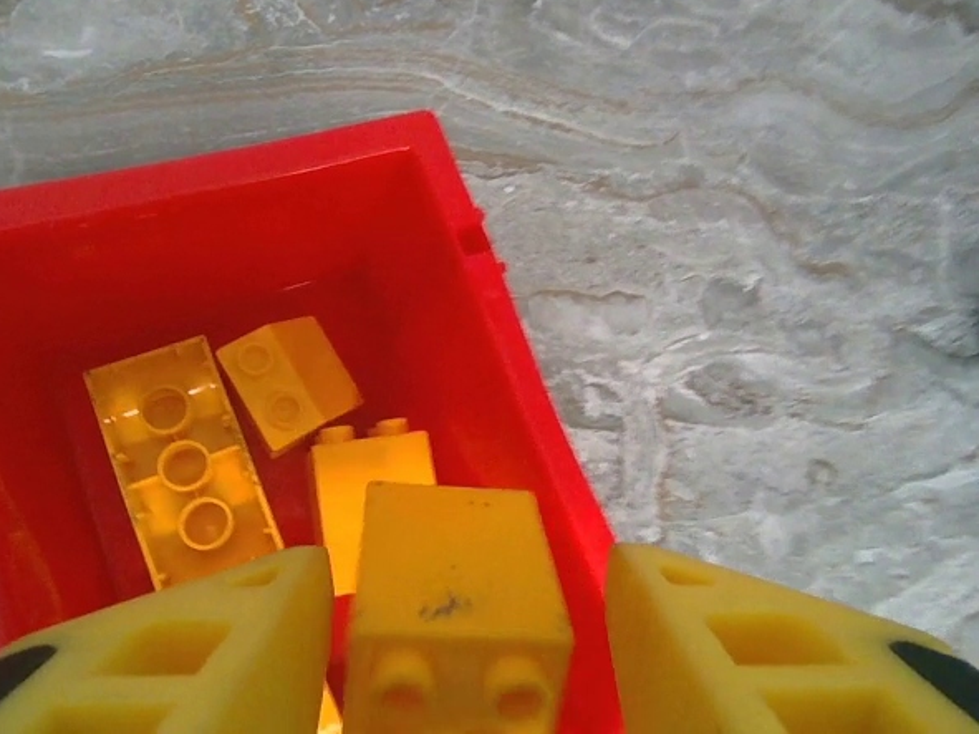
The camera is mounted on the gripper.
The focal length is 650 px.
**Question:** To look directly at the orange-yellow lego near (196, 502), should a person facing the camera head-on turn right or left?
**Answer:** right

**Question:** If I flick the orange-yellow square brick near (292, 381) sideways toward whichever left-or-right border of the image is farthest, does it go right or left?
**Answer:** right

